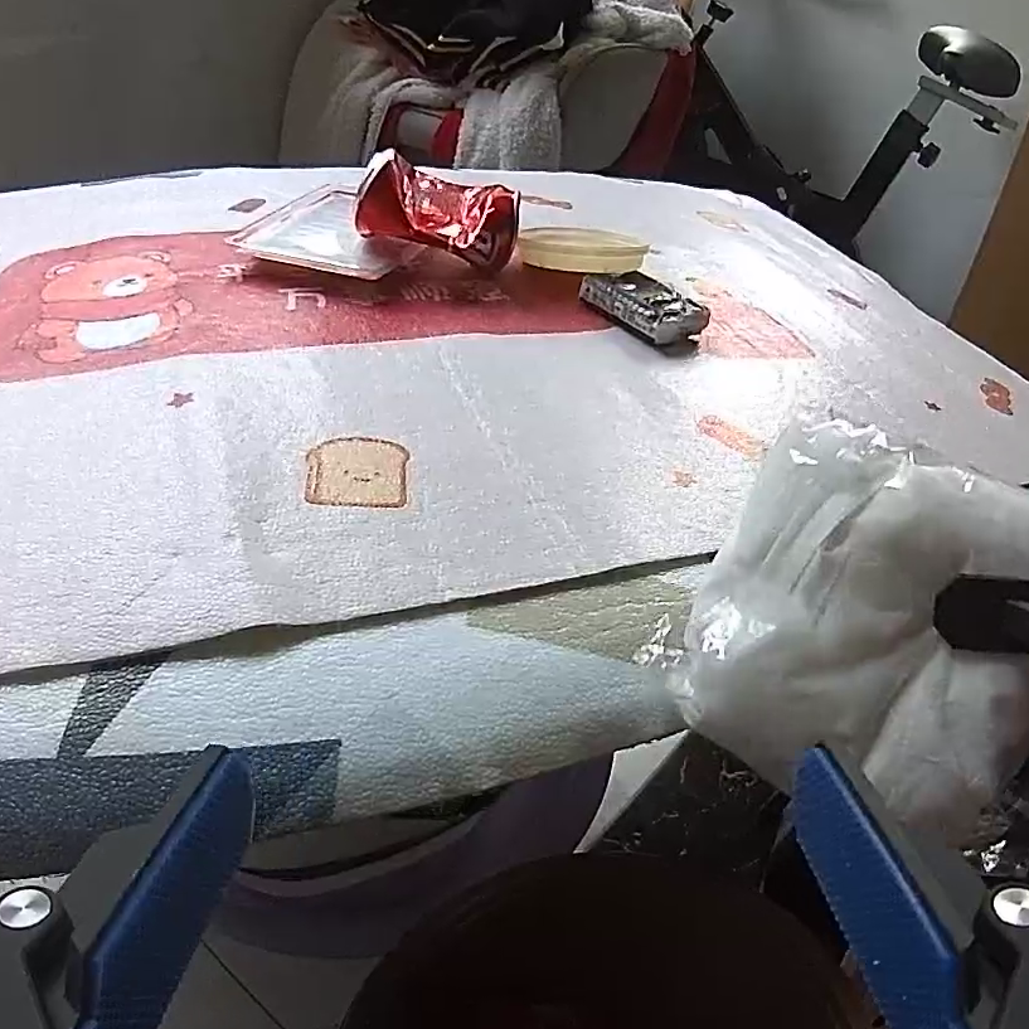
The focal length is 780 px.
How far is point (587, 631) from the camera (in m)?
0.262
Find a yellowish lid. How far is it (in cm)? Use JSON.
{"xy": [587, 250], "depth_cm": 44.9}
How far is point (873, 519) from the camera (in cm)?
18.1
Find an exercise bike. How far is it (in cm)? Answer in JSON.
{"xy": [889, 142], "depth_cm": 120.5}
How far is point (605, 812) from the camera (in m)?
0.757
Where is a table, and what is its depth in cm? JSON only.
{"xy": [20, 483], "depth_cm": 26.0}
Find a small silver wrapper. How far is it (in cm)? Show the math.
Position in the image: (644, 309)
Edges: (591, 274), (697, 338)
Size in the image = sqrt((697 - 591)**2 + (338 - 274)**2) = 124 px
True size ~ 7.4 cm
Depth = focal length * true size / size in the image = 780 * 7.4 / 124 = 46.5 cm
